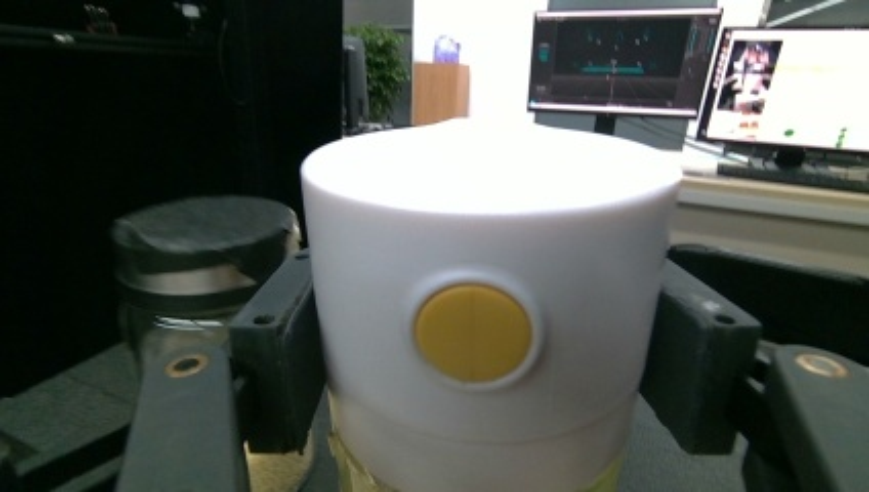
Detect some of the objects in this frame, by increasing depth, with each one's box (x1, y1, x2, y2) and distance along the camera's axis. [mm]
1. computer monitor: [697, 29, 869, 166]; 1339 mm
2. black keyboard: [717, 162, 869, 193]; 1340 mm
3. computer monitor: [527, 8, 721, 133]; 1521 mm
4. computer monitor: [342, 35, 369, 133]; 1944 mm
5. green plant: [344, 23, 410, 121]; 4258 mm
6. wooden cabinet: [412, 64, 469, 125]; 4297 mm

